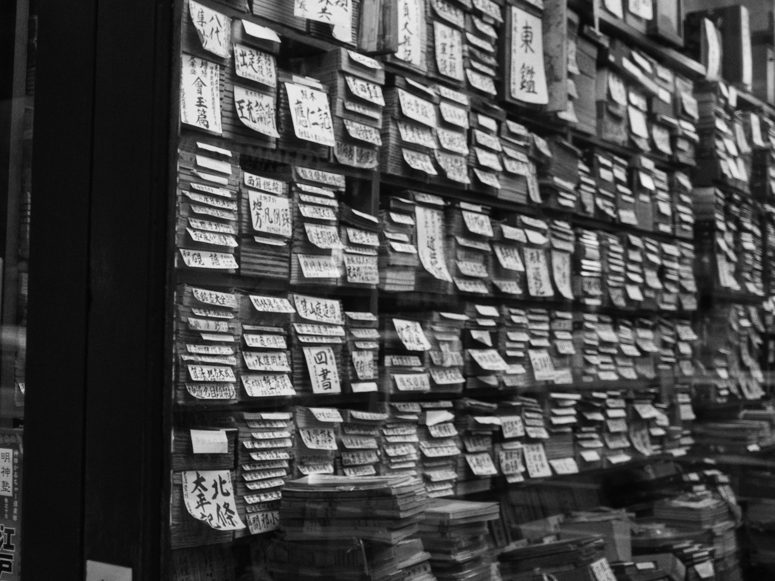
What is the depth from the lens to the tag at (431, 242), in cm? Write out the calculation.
Edges: (427, 203), (436, 279)
Real size across the view ≈ 19.2 cm
Size in the image = √((436 − 427)² + (279 − 203)²) = 77 px
Focal length ≈ 1090 px
Distance = focal length × real size ÷ size in the image = 1090 × 19.2 ÷ 77 = 271.8 cm
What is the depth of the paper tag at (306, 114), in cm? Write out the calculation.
Edges: (285, 81), (334, 145)
Real size across the view ≈ 17.7 cm
Size in the image = √((334 − 285)² + (145 − 81)²) = 81 px
Distance = focal length × real size ÷ size in the image = 1090 × 17.7 ÷ 81 = 238.2 cm
